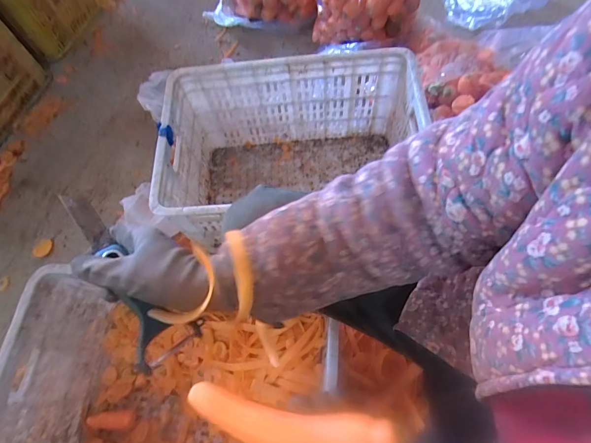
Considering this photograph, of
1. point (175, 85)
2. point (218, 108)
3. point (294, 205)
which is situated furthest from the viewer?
point (218, 108)

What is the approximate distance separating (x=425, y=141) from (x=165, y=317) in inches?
10.72

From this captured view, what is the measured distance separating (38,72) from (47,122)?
283 millimetres

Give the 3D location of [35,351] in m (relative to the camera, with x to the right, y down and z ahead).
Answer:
(-0.462, 0.231, 0.619)

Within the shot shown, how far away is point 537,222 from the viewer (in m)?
0.18

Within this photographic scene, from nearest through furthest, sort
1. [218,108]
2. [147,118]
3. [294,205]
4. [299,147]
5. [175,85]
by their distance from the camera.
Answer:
[294,205] → [175,85] → [218,108] → [299,147] → [147,118]

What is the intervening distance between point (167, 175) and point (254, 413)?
0.54 m

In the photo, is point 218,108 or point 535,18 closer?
point 218,108

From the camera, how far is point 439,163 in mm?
249

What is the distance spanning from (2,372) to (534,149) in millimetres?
750

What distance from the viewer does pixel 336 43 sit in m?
1.11

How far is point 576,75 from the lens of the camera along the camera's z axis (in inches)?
6.73

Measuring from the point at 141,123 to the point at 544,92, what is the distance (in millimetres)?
1192

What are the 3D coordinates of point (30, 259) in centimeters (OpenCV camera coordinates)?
(-76.4, 10.9, 100.6)

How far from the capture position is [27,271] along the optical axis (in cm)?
98.0

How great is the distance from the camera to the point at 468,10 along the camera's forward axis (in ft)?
3.73

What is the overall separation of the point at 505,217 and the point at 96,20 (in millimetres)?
1896

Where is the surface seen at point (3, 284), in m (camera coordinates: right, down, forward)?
(-0.794, 0.172, 0.949)

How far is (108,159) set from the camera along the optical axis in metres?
1.10

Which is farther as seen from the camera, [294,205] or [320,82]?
[320,82]

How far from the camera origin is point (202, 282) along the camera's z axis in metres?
0.31

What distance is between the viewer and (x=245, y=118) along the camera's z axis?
945 mm

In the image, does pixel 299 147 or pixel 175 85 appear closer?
pixel 175 85
